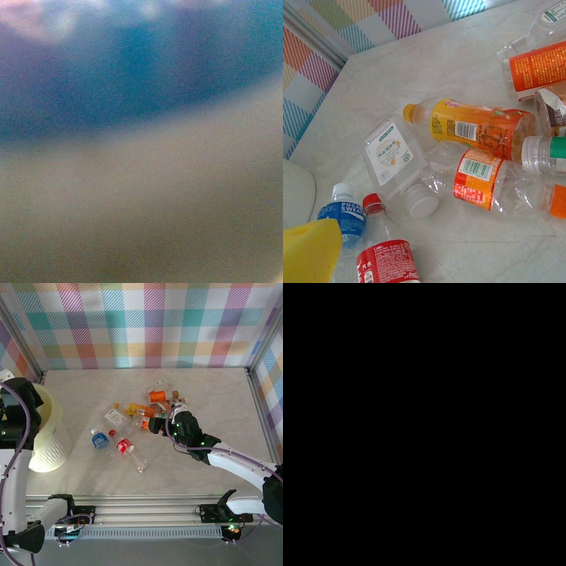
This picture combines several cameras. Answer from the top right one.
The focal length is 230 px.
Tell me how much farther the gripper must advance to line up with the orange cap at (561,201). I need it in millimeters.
about 99 mm
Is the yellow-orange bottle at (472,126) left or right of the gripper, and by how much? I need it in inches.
right: 0.8 in
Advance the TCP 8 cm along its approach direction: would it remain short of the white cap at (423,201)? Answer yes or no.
yes
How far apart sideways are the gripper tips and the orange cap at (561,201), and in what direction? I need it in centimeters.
right: 9.9 cm
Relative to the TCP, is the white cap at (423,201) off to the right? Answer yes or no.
no
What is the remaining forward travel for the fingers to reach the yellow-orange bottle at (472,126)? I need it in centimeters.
about 18.1 cm
